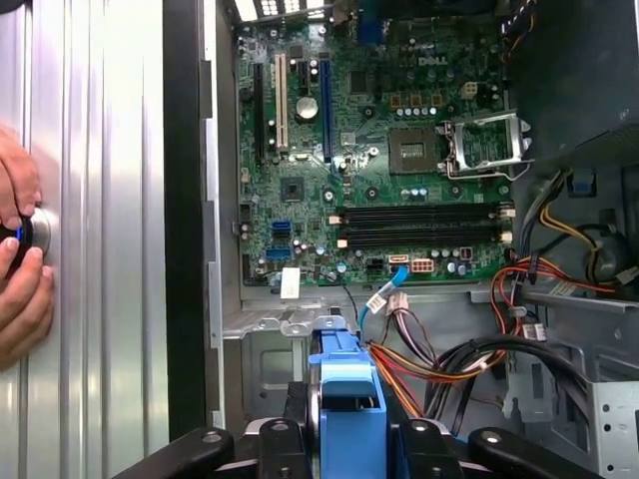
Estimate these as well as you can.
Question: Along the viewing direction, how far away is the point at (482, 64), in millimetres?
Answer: roughly 358 mm

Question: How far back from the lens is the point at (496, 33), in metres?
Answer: roughly 0.357 m

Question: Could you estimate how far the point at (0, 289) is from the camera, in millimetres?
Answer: roughly 330 mm

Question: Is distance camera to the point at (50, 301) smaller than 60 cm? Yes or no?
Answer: yes

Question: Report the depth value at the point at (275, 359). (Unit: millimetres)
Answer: roughly 363 mm

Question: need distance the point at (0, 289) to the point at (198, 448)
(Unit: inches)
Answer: roughly 13.1 in

